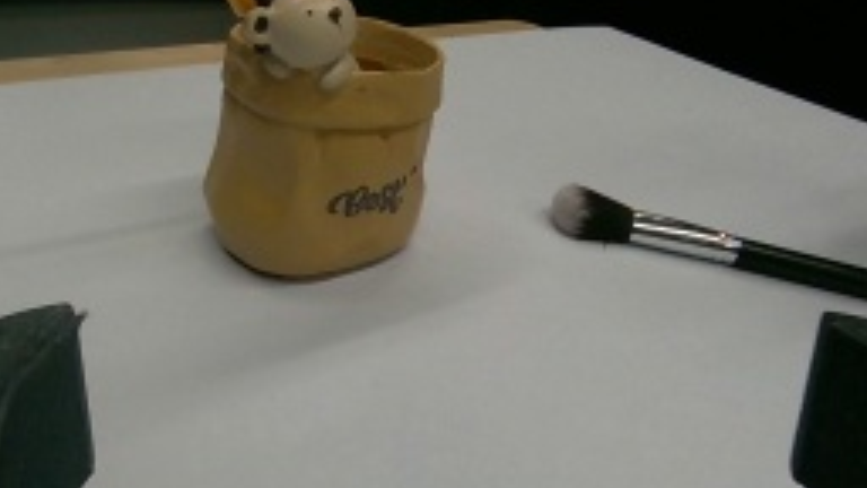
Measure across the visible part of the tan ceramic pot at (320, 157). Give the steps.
True size ≈ 7.4 cm
Opposite edges: (216, 129), (420, 163)
Size in pixels = √((420 − 216)² + (163 − 129)²) = 207 px
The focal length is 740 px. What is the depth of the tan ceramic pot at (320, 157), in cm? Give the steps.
Distance = focal length × true size ÷ size in pixels = 740 × 7.4 ÷ 207 = 26.5 cm
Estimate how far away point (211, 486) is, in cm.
18.8
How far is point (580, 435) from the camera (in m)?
0.221
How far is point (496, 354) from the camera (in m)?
0.249
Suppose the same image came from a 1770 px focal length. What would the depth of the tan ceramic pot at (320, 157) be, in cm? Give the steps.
Distance = focal length × true size ÷ size in pixels = 1770 × 7.4 ÷ 207 = 63.3 cm
